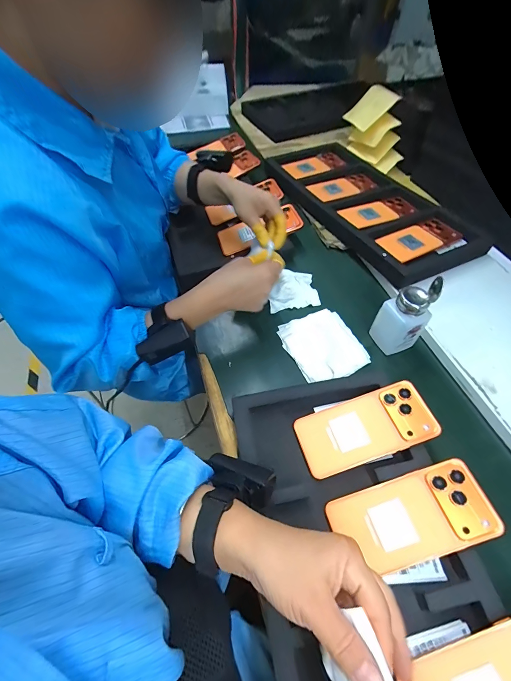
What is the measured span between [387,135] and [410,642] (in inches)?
37.28

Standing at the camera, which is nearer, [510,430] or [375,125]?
[510,430]

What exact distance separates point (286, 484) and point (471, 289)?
45.2 centimetres

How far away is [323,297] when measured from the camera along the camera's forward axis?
0.545m

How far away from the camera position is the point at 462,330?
1.552 feet

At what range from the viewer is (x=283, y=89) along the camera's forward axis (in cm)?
99.2

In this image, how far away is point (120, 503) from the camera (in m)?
0.275

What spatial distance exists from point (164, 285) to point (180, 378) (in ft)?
0.762

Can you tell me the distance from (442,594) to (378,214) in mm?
605

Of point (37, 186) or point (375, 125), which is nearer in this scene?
point (37, 186)

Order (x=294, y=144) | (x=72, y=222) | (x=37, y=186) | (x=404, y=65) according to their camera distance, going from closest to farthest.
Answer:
(x=37, y=186)
(x=72, y=222)
(x=294, y=144)
(x=404, y=65)

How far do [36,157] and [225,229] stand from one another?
378mm

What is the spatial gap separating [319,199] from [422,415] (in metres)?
0.519

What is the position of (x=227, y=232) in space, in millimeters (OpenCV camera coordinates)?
(-57, -217, 620)

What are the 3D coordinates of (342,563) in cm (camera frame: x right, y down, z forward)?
(6.6, 16.9, 23.3)

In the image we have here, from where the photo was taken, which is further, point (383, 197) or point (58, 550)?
point (383, 197)

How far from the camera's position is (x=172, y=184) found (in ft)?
1.903

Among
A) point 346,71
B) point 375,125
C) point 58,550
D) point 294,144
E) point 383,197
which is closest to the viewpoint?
point 58,550

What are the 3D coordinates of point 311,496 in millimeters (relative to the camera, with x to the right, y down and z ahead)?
(64, 177, 348)

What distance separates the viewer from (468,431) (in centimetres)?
40.0

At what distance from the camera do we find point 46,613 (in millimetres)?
182

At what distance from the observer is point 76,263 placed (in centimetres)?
33.7

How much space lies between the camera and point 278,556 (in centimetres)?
23.6
